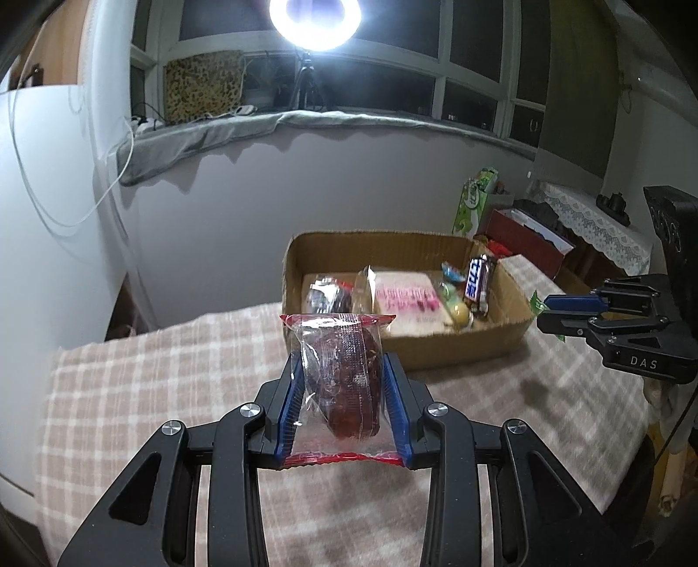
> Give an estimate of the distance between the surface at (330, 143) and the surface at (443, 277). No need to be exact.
approximately 467 mm
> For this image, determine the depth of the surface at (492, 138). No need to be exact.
approximately 776 mm
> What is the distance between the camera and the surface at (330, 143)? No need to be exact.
approximately 604 mm
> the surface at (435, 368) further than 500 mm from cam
no
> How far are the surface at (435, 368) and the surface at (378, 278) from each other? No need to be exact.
approximately 117 mm
